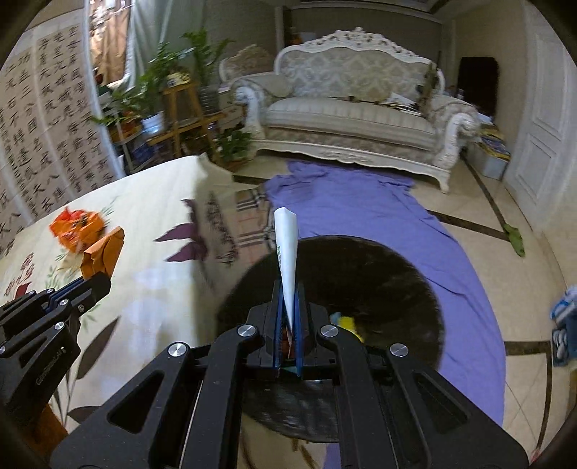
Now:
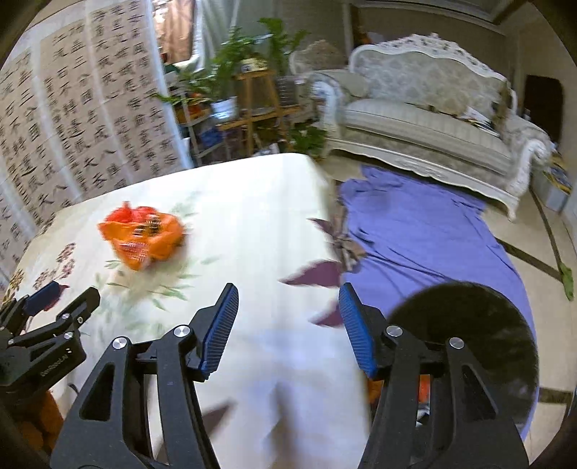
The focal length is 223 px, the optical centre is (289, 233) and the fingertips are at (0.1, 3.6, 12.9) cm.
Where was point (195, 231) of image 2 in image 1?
[112, 223]
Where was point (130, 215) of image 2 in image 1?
[69, 216]
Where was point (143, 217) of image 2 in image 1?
[77, 216]
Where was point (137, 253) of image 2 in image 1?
[74, 239]
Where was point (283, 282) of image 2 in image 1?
[155, 241]
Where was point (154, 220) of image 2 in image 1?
[84, 217]
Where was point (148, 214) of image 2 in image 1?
[80, 213]
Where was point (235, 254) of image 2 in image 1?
[132, 231]
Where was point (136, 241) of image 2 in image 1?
[72, 231]
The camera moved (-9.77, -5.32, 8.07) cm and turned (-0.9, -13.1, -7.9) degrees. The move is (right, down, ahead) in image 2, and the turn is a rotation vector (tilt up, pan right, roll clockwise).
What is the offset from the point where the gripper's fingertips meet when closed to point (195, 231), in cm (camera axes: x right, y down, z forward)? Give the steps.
In image 1: (112, 223)
Lens distortion: too large to triangulate
Depth: about 24.4 cm
Right of the camera: about -10.9 cm
Down from the camera: about -0.1 cm
From the fingertips = (right, down, depth) - fingertips = (-10.9, -0.1, 24.4) - (0.1, 3.6, 12.9) = (-11.0, -3.7, 11.5) cm
Would the fingertips close on that exact spot? no
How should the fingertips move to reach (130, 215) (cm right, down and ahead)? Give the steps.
In image 1: (69, 216)
Lens distortion: too large to triangulate
Depth: about 20.3 cm
Right of the camera: about -17.8 cm
Down from the camera: about -2.0 cm
From the fingertips = (right, down, depth) - fingertips = (-17.8, -2.0, 20.3) - (0.1, 3.6, 12.9) = (-17.9, -5.6, 7.4) cm
Would the fingertips close on that exact spot? no
